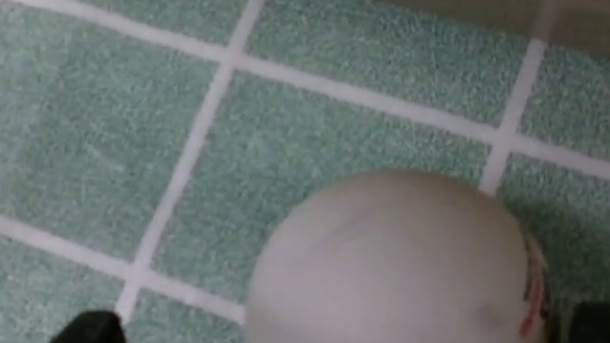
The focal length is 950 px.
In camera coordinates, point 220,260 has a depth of 14.7 cm.
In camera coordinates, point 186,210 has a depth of 15.0 cm.
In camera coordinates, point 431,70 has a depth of 14.9 cm.
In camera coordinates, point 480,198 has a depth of 11.6 cm.
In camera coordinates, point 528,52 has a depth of 14.7 cm.
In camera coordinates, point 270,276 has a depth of 11.3 cm.
